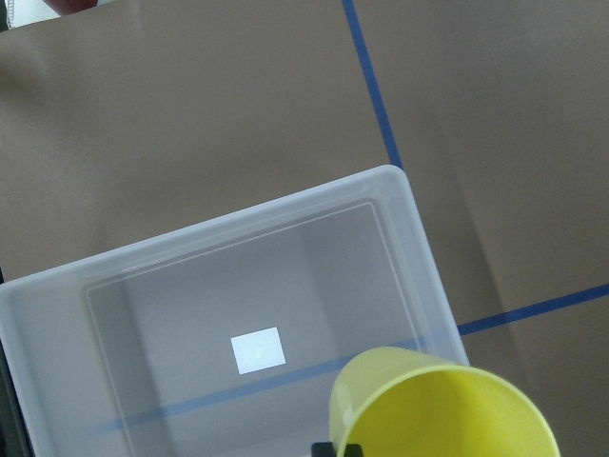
From this vantage point, how far off is the spot at x=518, y=249, in mm? A rough figure will do. Return JSON.

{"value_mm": 414}

For this image, determine the depth of the spot at x=196, y=133. (in mm) A rough figure will do. Return JSON.

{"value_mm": 429}

Using depth, how far is the spot at x=188, y=285 from the spot at x=494, y=329, in mm? A rough figure will do. Return JSON.

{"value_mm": 290}

What's the distance to the spot at x=389, y=287 from the camera position, in mm? A rough figure will do. Return JSON.

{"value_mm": 417}

Estimate the distance between the camera and the spot at x=307, y=90. (in mm) A rough figure will do. Return JSON.

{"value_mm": 426}

What distance separates the spot at x=188, y=285 from the camera, in mm? A rough figure will do. Return JSON.

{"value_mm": 424}

How far off is the spot at x=268, y=131 from whoever took this picture, in mm? A rough figure will do. Return JSON.

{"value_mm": 426}

How far is the spot at x=196, y=133 from the spot at x=518, y=249, in mm? A rough figure will do. Return JSON.

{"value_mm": 325}

